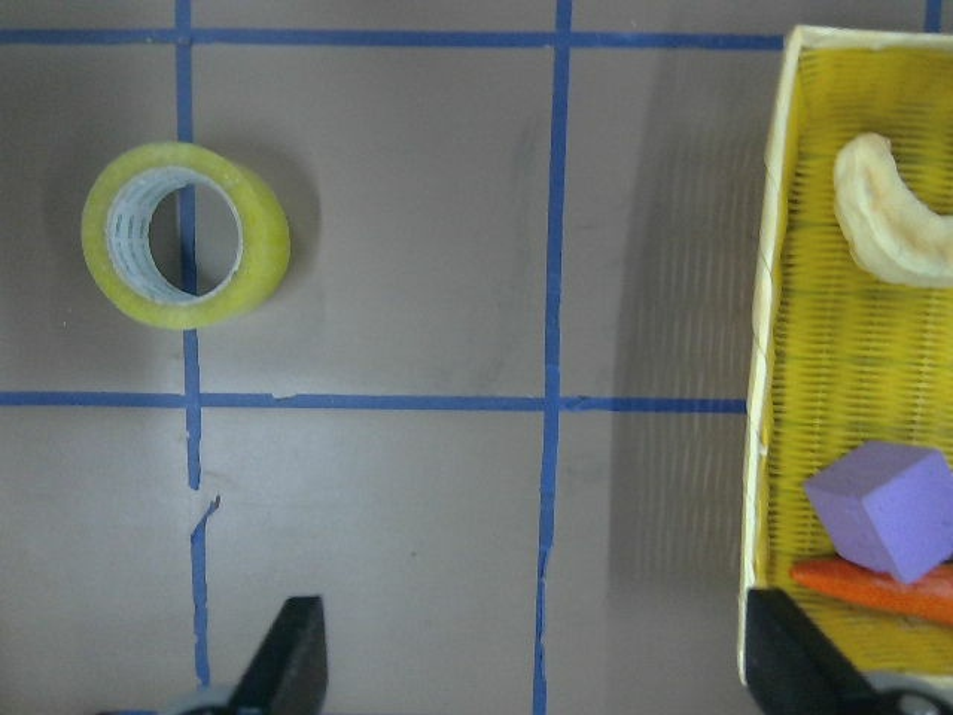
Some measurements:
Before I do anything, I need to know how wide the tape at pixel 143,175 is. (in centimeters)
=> 11.8 centimeters
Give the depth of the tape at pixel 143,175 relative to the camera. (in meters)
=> 0.405 meters
